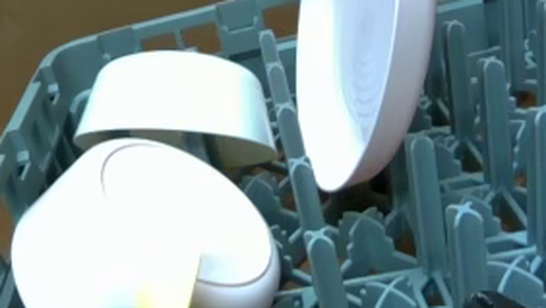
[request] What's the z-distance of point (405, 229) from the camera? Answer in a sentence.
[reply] Point (405, 229) sits 0.372 metres from the camera.
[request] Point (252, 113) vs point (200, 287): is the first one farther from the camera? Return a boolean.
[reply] True
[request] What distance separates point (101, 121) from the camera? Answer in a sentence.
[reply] Seen from the camera, point (101, 121) lies at a depth of 0.323 metres.
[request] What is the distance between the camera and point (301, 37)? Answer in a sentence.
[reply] Relative to the camera, point (301, 37) sits at a depth of 0.431 metres.
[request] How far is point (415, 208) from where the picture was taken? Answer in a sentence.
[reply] From the look of it, point (415, 208) is 0.310 metres from the camera.
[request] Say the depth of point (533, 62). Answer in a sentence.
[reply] From the lens, point (533, 62) is about 0.469 metres away.
